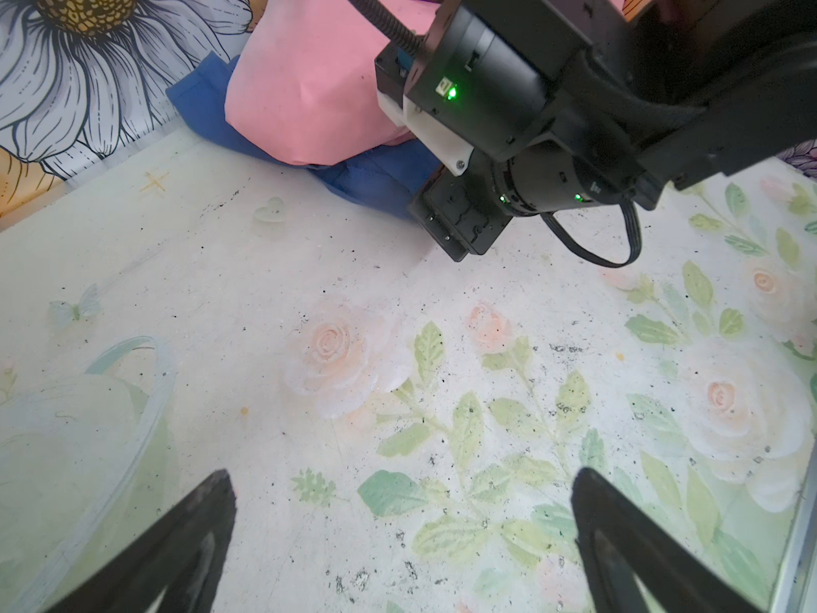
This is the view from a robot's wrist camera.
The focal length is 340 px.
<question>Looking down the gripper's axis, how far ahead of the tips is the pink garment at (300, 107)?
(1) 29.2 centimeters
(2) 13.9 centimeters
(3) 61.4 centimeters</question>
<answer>1</answer>
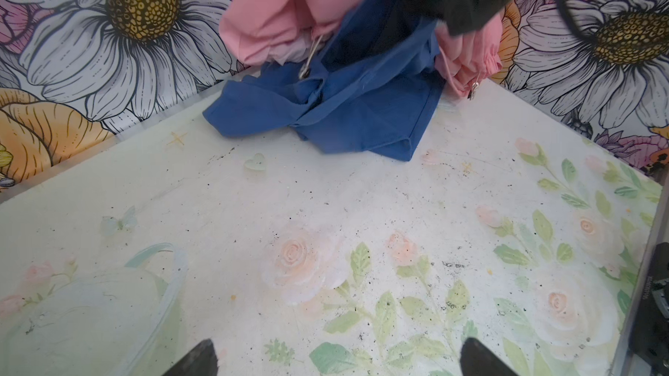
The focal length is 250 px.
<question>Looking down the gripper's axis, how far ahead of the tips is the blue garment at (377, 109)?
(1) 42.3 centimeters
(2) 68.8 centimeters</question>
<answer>1</answer>
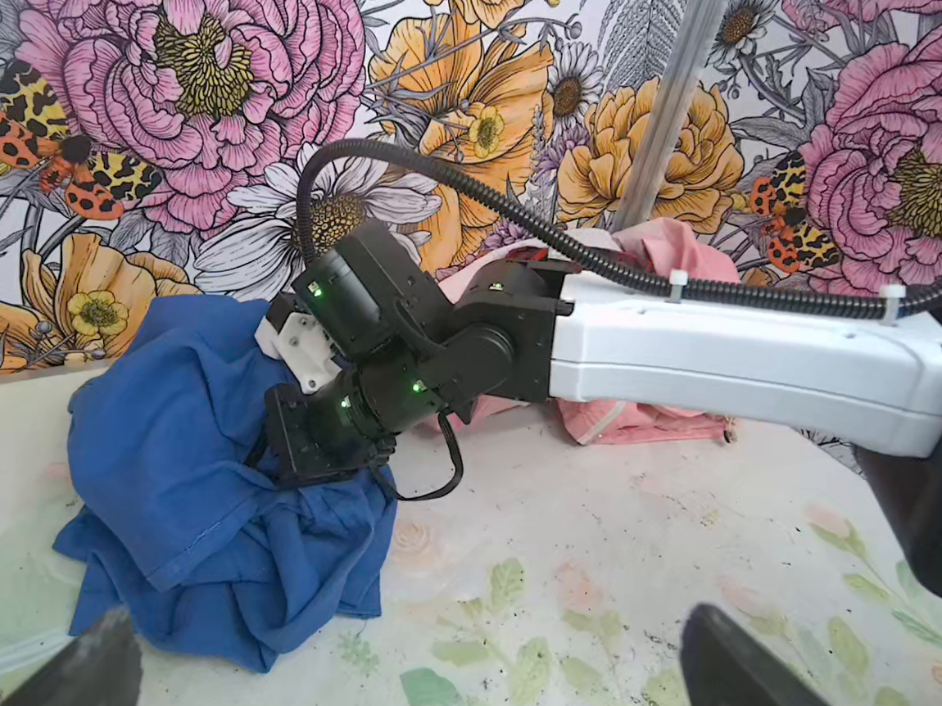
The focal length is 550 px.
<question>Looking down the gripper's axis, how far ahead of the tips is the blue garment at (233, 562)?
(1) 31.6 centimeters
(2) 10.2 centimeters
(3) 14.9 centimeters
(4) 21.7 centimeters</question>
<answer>4</answer>
